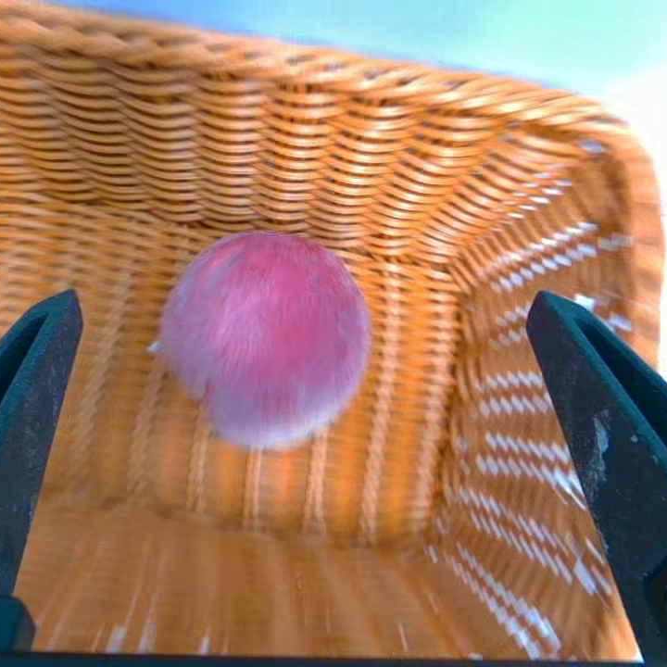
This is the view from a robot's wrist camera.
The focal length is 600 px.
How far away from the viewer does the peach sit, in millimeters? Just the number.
189

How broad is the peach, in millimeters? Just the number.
67

